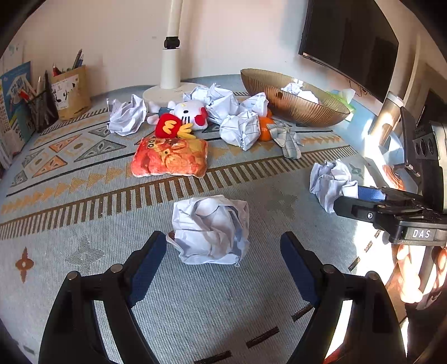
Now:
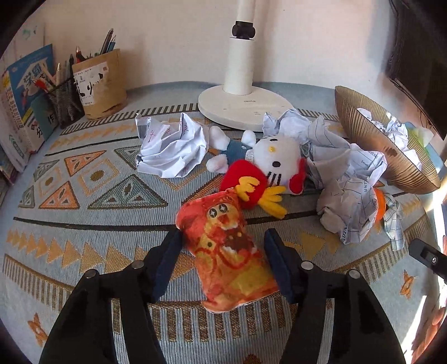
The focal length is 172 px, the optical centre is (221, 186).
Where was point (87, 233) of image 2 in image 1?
[74, 172]
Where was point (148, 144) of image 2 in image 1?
[114, 114]
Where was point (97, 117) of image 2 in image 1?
[70, 117]
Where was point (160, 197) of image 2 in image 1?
[121, 144]
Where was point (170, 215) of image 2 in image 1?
[128, 150]
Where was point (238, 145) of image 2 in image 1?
[165, 109]
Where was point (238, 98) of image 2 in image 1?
[170, 91]
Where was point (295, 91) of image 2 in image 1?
[218, 81]
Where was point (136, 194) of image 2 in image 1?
[106, 146]
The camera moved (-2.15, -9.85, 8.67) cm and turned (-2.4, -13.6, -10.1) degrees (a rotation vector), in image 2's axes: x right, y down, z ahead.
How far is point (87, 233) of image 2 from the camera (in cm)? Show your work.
Same point in image 1: (74, 172)
Lens distortion: too large to triangulate
Estimated depth ≈ 11.7 cm
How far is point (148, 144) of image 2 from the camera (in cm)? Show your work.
Same point in image 1: (114, 114)
Lens distortion: too large to triangulate
Estimated depth ≈ 13.0 cm
